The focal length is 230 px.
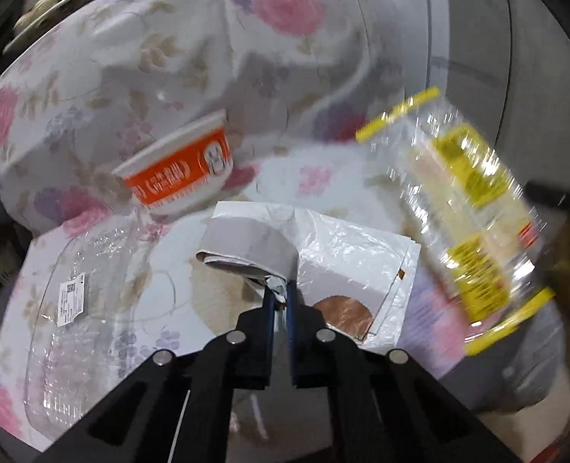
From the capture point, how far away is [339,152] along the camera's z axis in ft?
1.07

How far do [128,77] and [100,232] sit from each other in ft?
0.67

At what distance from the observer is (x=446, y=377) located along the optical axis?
0.313ft

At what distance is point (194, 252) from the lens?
18.5cm

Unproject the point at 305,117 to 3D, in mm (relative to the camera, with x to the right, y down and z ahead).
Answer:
(33, -178, 334)

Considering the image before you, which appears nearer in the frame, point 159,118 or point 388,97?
point 159,118

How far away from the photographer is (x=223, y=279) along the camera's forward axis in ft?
0.53

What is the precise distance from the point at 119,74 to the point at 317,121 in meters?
0.30

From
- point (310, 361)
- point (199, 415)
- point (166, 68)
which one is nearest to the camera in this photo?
point (199, 415)

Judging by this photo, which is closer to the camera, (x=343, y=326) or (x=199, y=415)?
(x=199, y=415)

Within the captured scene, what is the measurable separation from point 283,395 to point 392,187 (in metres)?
0.23

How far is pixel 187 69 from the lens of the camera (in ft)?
0.73

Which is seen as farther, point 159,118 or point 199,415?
point 159,118

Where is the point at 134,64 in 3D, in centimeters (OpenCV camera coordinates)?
(-18.2, -20.5, 18.6)

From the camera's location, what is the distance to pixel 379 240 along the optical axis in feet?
0.40

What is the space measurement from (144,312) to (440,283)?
220 millimetres

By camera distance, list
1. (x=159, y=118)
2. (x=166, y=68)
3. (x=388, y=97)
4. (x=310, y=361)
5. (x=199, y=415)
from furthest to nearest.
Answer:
(x=388, y=97) > (x=159, y=118) > (x=166, y=68) > (x=310, y=361) > (x=199, y=415)

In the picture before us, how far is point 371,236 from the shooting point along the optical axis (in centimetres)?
12.3

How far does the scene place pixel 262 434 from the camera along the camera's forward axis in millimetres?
86

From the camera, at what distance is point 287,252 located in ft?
0.40

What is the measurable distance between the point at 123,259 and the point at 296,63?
32.4 cm

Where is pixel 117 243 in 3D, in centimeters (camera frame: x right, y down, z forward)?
(-18.2, 1.3, 20.8)

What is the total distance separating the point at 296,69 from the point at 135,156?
24.2 centimetres
